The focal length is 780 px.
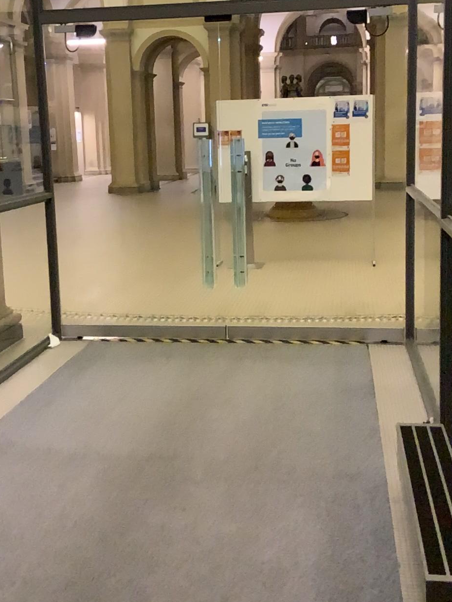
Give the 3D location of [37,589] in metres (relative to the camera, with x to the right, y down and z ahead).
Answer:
(-0.66, 1.00, 2.80)

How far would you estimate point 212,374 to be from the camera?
16.4ft

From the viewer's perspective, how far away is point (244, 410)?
4424 mm

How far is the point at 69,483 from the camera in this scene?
3585 mm

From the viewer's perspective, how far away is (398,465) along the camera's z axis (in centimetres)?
303

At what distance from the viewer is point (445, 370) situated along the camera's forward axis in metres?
2.97

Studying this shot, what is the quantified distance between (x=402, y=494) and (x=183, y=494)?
1025mm

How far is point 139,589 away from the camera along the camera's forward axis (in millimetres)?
2783

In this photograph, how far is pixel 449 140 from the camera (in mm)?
3550

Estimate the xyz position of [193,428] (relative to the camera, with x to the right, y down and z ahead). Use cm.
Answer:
(-17, 67, 419)

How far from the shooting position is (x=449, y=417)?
2.96m

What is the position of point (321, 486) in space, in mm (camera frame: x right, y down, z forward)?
(420, 814, 3492)

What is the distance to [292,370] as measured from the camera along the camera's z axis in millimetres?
5022
